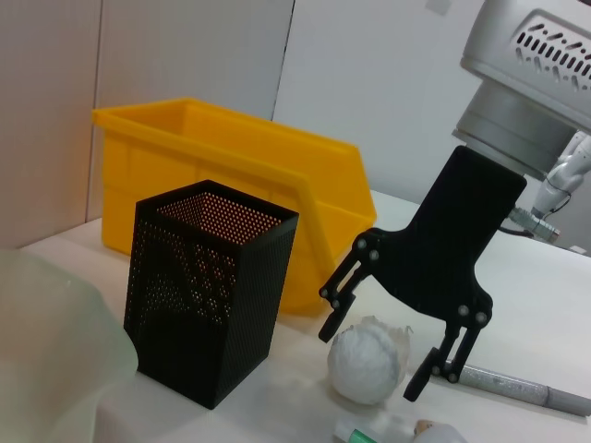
Test: the pen holder at pixel 212,246 width greater than 16 cm?
A. Yes
B. No
Answer: B
Is the yellow trash can farther from the camera than the pen holder at pixel 212,246, or is it the other way around?
A. the pen holder
B. the yellow trash can
Answer: B
How far is it from the pen holder at pixel 212,246 over to the yellow trash can at pixel 164,147?
A. 7.6 cm
B. 32.2 cm
C. 15.7 cm
Answer: C
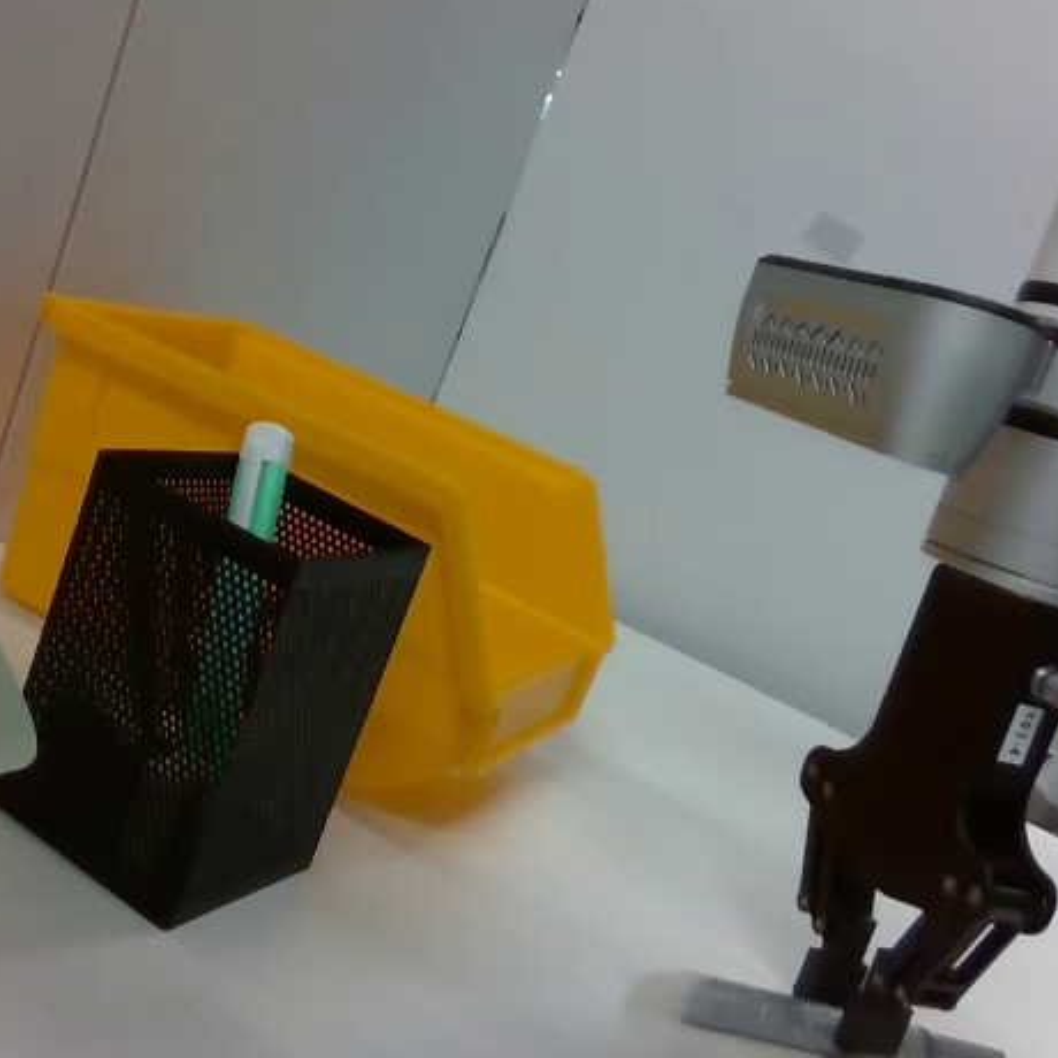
Is the yellow trash can farther from the camera than the pen holder, or is it the other way around?
A. the yellow trash can
B. the pen holder
Answer: A
How far is it from the pen holder at pixel 210,661 over to the yellow trash can at pixel 507,633?
A. 73.7 cm
B. 13.2 cm
C. 23.4 cm
D. 41.5 cm
Answer: C
